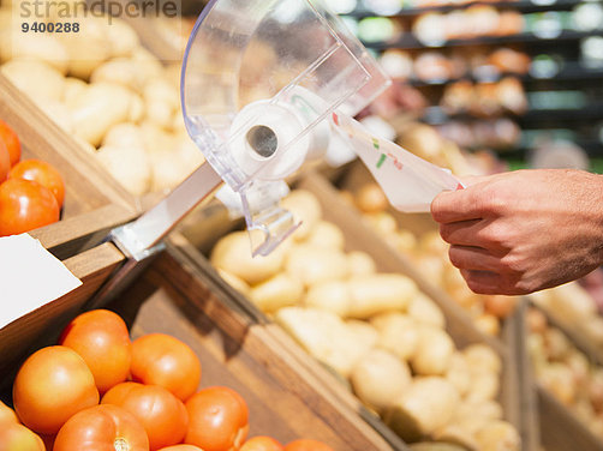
Operator: How far is the point at (5, 31) located from the potato at (324, 337)?
[1] 210.7 cm
[2] 47.6 cm
[3] 128.3 cm
[4] 78.2 cm
Robot: [2]
Operator: Tell me if the potato at (324, 337) is beyond 200 cm from the camera.
[1] No
[2] Yes
Robot: [1]
Operator: what's the real distance the red tomato at (52, 389) to the point at (351, 185)
[1] 264.9 cm
[2] 499.5 cm
[3] 74.5 cm
[4] 140.5 cm
Robot: [3]
Operator: Depth of the red tomato at (52, 389) from the viewer?
[1] 70.5 cm
[2] 99.8 cm
Robot: [1]
